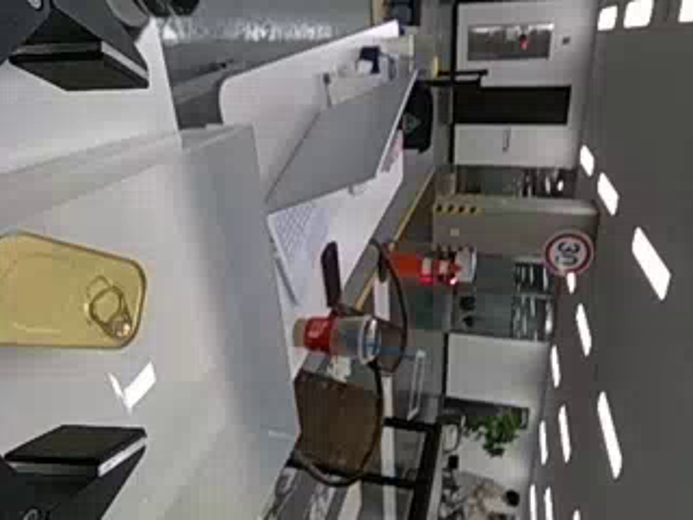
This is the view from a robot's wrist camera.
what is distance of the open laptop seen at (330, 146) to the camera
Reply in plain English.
I'd estimate 0.87m.
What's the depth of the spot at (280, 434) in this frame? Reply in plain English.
Roughly 0.52m from the viewpoint.
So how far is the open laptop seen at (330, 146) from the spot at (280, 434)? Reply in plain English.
Just about 0.53m.
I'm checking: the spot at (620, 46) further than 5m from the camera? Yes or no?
Yes
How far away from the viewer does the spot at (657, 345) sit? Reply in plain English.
About 4.42m from the camera.
